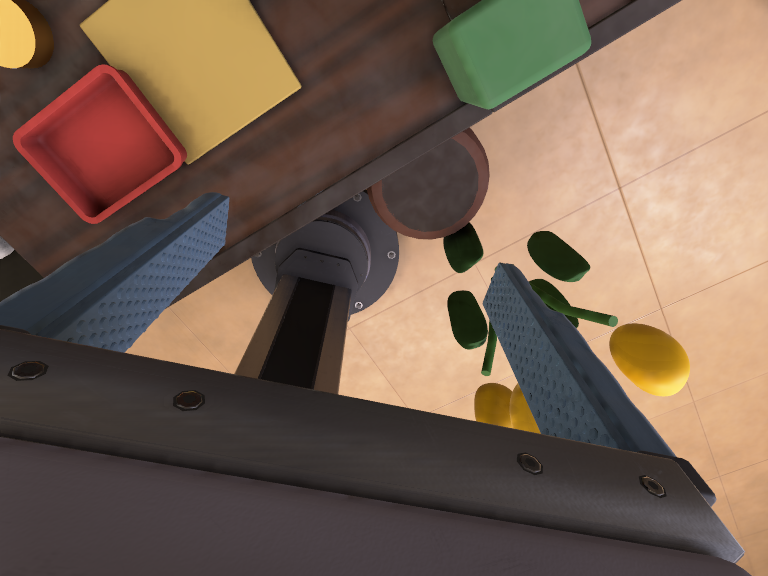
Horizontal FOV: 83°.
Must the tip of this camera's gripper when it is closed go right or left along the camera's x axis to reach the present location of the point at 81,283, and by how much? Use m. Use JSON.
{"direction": "left", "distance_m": 0.065}

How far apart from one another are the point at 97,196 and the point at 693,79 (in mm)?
1480

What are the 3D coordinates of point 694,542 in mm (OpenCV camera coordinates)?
(50, 41, 69)

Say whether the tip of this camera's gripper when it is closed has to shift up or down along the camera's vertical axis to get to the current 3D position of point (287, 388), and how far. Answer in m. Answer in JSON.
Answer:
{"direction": "down", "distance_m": 0.035}

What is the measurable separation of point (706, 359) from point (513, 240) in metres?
0.935

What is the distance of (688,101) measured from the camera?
124.0 centimetres

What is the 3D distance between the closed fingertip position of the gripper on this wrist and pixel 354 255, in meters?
1.089

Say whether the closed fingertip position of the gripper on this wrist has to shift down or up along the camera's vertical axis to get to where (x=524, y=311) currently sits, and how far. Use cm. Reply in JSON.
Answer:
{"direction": "down", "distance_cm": 2.6}

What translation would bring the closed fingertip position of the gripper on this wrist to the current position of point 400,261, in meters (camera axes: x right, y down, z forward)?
(0.065, -0.072, 1.245)

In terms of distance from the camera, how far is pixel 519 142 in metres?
1.286

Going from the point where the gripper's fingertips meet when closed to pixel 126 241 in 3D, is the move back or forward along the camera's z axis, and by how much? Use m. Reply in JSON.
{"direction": "back", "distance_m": 0.075}

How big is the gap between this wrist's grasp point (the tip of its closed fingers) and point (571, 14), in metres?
0.250

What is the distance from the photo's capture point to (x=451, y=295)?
4.067 feet

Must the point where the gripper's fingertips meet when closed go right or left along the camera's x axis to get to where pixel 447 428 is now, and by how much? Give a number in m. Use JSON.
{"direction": "right", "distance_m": 0.021}

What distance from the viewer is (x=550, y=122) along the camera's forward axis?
49.66 inches

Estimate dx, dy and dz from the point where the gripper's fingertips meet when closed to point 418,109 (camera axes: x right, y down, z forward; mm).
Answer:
(45, -168, 238)

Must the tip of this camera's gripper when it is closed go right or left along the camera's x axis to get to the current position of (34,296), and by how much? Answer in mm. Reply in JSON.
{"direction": "left", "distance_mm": 70}

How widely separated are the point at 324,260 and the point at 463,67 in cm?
98.4

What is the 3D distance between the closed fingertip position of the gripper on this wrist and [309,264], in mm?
1100

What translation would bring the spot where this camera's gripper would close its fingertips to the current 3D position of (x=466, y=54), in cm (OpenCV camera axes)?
(7.1, -15.6, 11.1)
